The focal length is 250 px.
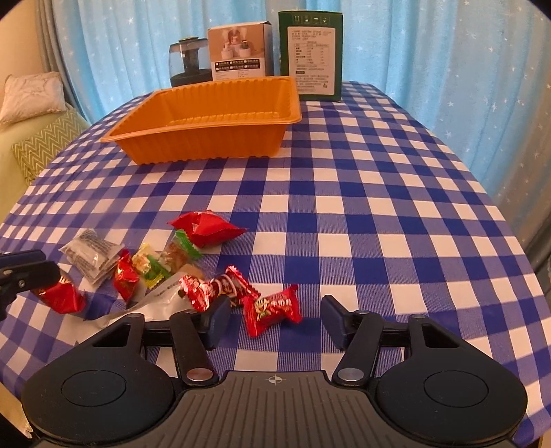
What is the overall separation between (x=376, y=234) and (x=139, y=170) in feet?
1.065

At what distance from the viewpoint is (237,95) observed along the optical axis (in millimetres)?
413

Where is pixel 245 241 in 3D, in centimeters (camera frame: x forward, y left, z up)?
(22.8, 2.7, -0.3)

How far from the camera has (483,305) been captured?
0.162 meters

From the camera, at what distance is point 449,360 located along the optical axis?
5.3 centimetres

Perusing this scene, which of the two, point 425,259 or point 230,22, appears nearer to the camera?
point 425,259

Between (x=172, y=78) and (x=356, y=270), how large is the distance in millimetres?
685

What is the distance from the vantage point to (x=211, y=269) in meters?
0.203

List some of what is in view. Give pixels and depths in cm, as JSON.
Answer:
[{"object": "red wrapped candy", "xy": [272, 310], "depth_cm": 16.1}]

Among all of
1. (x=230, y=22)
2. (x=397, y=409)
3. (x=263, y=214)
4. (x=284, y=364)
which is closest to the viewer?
(x=397, y=409)

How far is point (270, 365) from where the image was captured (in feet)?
0.497

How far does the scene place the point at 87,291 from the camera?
19.1 centimetres

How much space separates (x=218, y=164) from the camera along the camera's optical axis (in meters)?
0.321

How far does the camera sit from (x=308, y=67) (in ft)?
1.426

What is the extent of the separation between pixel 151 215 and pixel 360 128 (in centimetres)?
34.2

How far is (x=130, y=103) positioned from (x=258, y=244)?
753 mm

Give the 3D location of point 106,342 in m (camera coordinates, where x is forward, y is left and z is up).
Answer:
(0.067, 0.056, -0.035)

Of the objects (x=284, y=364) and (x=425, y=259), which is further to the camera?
(x=425, y=259)
